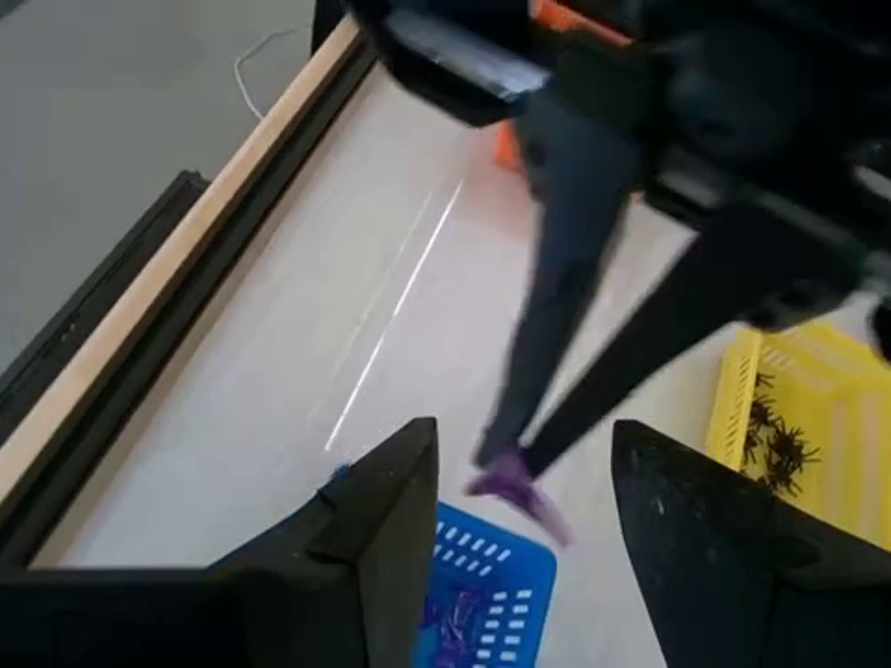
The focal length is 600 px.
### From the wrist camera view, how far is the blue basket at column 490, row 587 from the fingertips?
Approx. 9.1 inches.

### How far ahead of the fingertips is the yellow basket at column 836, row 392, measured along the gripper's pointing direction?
Approx. 12.1 inches.

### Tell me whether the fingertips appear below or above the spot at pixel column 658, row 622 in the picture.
Above.

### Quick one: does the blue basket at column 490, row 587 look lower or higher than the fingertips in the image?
Lower.

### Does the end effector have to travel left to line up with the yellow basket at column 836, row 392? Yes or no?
No.

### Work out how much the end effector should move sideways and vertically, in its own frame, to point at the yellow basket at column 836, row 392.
10.2 inches to the right and 5.2 inches down.

